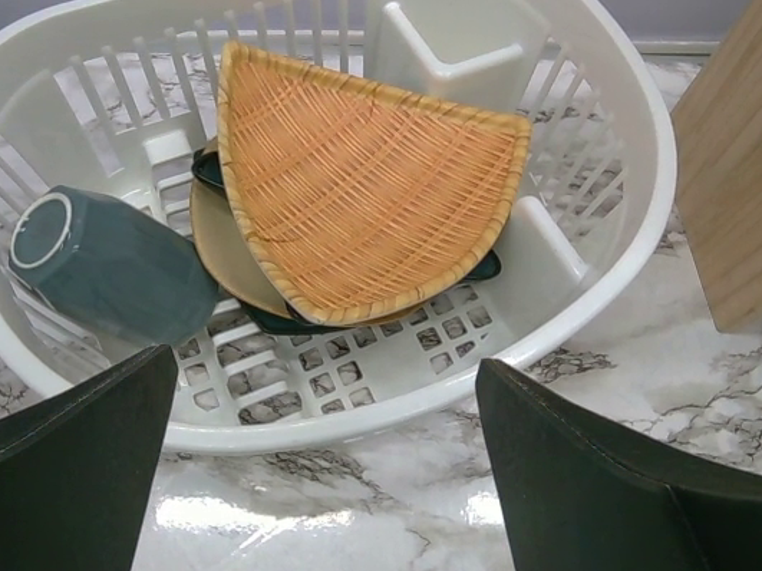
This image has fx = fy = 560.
Prompt: On the horizontal interval spanning the centers of the dark cup seen at [109, 267] and the woven wedge seen at [360, 188], which end, right or left, is the woven wedge seen at [360, 188] at? Answer in JSON.
Response: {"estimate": "right"}

Prompt: Someone behind the camera is looking at the woven wedge seen at [360, 188]. Which way should they turn their head to see the dark cup seen at [109, 267], left or right? Answer in JSON.
Response: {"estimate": "left"}

